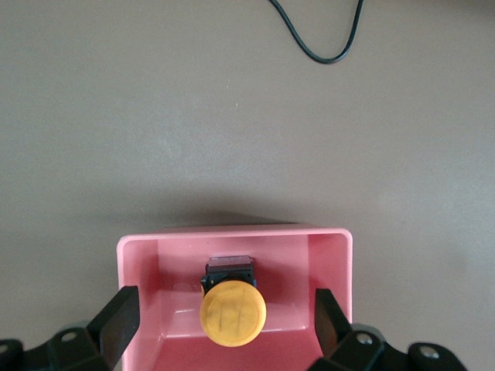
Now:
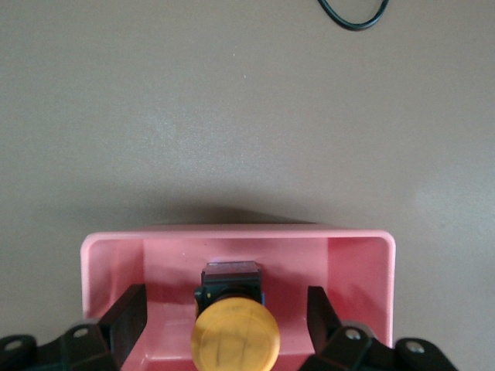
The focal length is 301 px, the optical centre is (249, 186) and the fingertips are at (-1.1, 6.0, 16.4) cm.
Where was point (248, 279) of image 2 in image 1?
[243, 269]
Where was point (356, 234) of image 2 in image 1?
[322, 231]
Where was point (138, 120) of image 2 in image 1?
[151, 142]
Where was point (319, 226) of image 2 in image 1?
[298, 225]
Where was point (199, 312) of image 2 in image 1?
[205, 293]
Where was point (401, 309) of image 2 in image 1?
[369, 292]
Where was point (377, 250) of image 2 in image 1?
[340, 244]
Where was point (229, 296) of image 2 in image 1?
[228, 280]
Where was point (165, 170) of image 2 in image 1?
[173, 183]
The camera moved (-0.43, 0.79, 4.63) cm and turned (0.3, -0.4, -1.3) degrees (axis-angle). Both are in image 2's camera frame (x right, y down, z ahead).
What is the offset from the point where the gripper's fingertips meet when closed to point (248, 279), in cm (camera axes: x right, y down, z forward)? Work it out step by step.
In image 1: (243, 269)
Lens distortion: small
Corrected for the turn = (243, 269) rotated by (-0.3, 0.4, 1.3) degrees = (243, 271)
Shift in y = 271 - 279 = -8 px, too small to triangulate
Estimated depth ≈ 17.1 cm
Right of the camera = (x - centre x) * depth / focal length = (248 - 249) * 17.1 / 301 = -0.1 cm
Down from the camera = (y - centre y) * depth / focal length = (279 - 186) * 17.1 / 301 = 5.3 cm
From the fingertips = (right, down, depth) - fingertips = (-0.1, 5.3, 17.1) - (-1.1, 6.0, 16.4) = (1.0, -0.7, 0.7) cm
Would closing now pinch that exact spot? maybe
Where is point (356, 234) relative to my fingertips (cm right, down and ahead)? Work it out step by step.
In image 1: (322, 231)
Lens distortion: small
Corrected for the turn = (322, 231) rotated by (-0.3, 0.4, 1.3) degrees = (323, 234)
Shift in x = 323 - 356 = -33 px
Pixels from centre = 323 - 249 = 74 px
Depth = (focal length * move right - pixels from centre * move ahead) / shift = (301 * (-0.43) - 74 * 4.63) / (-33) = (-129.43 - 342.62) / (-33) = -472.05 / (-33) = 14.3 cm
Right of the camera = (x - centre x) * depth / focal length = (356 - 249) * 14.3 / 301 = 5.1 cm
Down from the camera = (y - centre y) * depth / focal length = (234 - 186) * 14.3 / 301 = 2.3 cm
From the fingertips = (right, down, depth) - fingertips = (5.1, 2.3, 14.3) - (-1.1, 6.0, 16.4) = (6.2, -3.7, -2.1) cm
Would closing now pinch that exact spot? no
